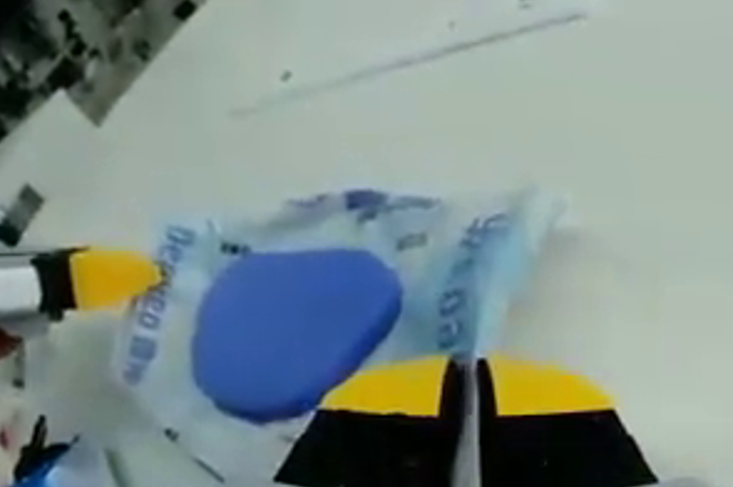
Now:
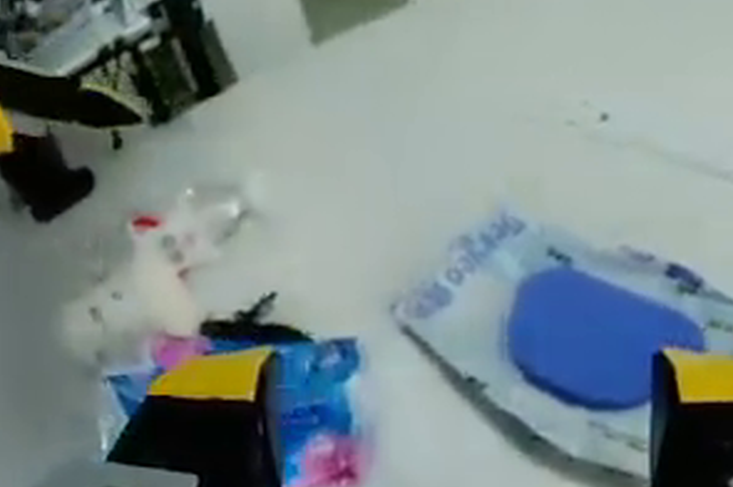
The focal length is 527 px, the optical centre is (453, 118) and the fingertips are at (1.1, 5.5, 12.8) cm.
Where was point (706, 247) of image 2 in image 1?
[395, 152]
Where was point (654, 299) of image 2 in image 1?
[332, 247]
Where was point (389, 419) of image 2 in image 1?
out of view
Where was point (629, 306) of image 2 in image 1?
[308, 270]
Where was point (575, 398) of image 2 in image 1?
[263, 414]
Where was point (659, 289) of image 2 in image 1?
[337, 231]
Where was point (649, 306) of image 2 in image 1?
[328, 259]
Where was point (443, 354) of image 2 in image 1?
[152, 413]
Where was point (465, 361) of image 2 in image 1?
[167, 413]
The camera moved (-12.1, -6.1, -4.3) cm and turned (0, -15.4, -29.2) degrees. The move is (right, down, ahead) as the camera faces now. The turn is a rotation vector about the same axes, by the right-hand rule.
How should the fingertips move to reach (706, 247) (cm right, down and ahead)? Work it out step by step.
In image 1: (395, 152)
Lens distortion: too large to triangulate
Depth by eye ≈ 28.9 cm
Right of the camera ≈ 15.5 cm
Down from the camera ≈ 7.9 cm
Offset = (right, down, depth) − fingertips = (15.5, 7.9, 28.9) − (1.1, 5.5, 12.8) = (14.4, 2.4, 16.1) cm
If I closed now, would that point be between the fingertips? no
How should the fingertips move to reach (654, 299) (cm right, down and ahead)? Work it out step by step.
In image 1: (332, 247)
Lens distortion: too large to triangulate
Depth by eye ≈ 25.5 cm
Right of the camera ≈ 10.7 cm
Down from the camera ≈ 9.7 cm
Offset = (right, down, depth) − fingertips = (10.7, 9.7, 25.5) − (1.1, 5.5, 12.8) = (9.6, 4.2, 12.7) cm
If I closed now, would that point be between the fingertips? no
